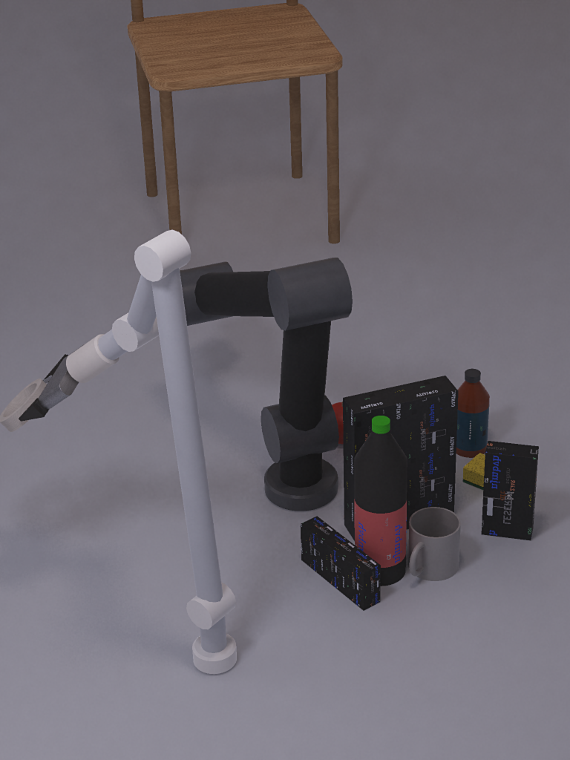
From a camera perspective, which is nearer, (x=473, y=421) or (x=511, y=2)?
(x=473, y=421)

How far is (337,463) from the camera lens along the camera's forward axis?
9.891 ft

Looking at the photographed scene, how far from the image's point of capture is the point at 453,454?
278.2cm

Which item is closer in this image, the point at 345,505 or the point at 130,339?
the point at 130,339

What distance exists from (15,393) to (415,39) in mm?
2211

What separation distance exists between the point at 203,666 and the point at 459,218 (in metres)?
1.690

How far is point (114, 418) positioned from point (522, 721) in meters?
1.117

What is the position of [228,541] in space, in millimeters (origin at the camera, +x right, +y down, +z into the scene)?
(-100, 288, 2822)

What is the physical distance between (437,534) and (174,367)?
718 mm

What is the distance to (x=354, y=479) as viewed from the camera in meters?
2.638

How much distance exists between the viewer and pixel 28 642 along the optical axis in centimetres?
261.0

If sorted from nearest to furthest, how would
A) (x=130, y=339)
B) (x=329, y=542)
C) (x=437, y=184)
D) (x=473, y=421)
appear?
(x=130, y=339) → (x=329, y=542) → (x=473, y=421) → (x=437, y=184)

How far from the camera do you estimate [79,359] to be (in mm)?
2456

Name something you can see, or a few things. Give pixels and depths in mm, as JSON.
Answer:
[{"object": "box", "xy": [509, 490], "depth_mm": 2751}]

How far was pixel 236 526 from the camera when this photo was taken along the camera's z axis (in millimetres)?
2858

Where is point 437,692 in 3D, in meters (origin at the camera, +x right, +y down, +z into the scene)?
(0.239, 0.491, 2.482)

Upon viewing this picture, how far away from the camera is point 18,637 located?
8.597 ft

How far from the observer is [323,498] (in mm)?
2888
